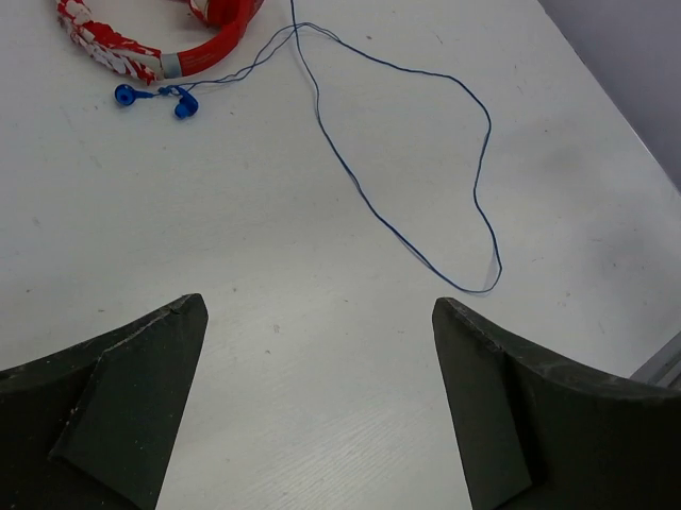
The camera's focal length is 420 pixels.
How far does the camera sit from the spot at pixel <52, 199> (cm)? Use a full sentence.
The estimated depth of the spot at pixel <52, 199> from the camera is 30.8 cm.
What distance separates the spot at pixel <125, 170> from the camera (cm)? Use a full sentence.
Along the camera's viewing axis, the spot at pixel <125, 170> is 33.5 cm out.
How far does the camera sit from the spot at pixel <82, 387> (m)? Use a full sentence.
Measured from the camera, the spot at pixel <82, 387> is 0.080 m away.
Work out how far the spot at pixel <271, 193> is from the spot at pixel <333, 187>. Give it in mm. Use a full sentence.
The vector from the spot at pixel <271, 193> to the spot at pixel <333, 187> has a length of 62 mm.
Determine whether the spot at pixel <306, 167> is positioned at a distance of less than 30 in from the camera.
Yes
